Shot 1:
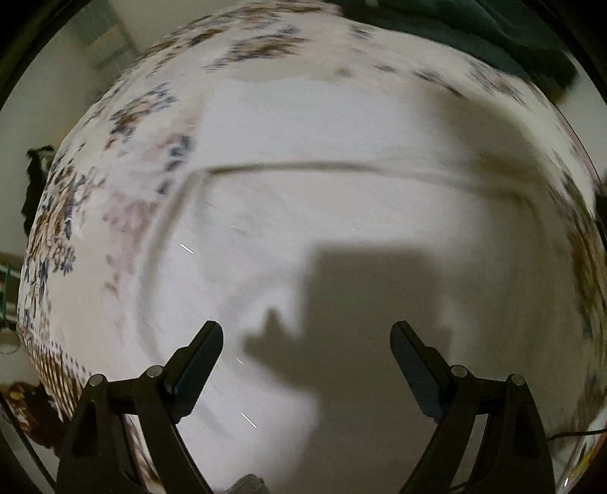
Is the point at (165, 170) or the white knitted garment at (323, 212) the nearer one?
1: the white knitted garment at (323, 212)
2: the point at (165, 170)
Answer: 1
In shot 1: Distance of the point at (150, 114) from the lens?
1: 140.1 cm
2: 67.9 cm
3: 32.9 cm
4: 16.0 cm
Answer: 3
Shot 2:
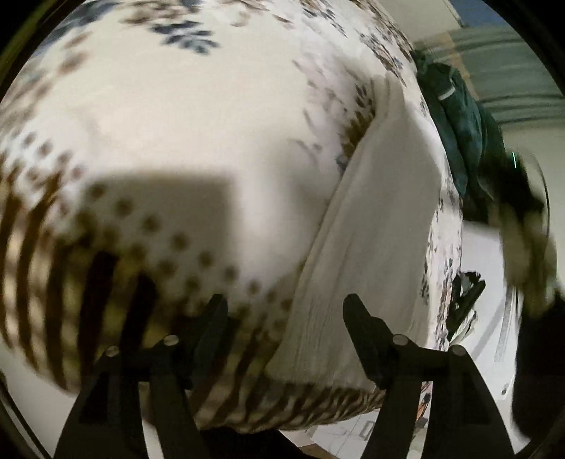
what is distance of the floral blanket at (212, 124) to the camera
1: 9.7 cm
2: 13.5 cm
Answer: 2
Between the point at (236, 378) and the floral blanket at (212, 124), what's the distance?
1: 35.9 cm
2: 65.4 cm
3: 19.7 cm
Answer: 3
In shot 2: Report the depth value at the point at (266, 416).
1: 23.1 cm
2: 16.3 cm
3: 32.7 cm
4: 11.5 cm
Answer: 2
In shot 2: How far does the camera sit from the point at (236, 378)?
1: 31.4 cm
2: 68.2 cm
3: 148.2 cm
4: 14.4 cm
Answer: 4
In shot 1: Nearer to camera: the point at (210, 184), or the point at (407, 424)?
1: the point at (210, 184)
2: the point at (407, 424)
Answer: 2
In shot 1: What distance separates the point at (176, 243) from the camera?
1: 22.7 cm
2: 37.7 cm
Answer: 1
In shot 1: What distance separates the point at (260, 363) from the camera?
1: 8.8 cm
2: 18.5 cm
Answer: 2
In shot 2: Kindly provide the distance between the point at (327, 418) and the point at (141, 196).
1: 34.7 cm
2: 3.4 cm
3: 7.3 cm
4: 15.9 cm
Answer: 1
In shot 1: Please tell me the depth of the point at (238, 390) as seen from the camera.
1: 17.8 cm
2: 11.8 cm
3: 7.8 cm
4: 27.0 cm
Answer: 1
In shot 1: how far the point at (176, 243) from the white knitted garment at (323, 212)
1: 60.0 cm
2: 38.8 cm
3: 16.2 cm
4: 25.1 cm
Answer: 3
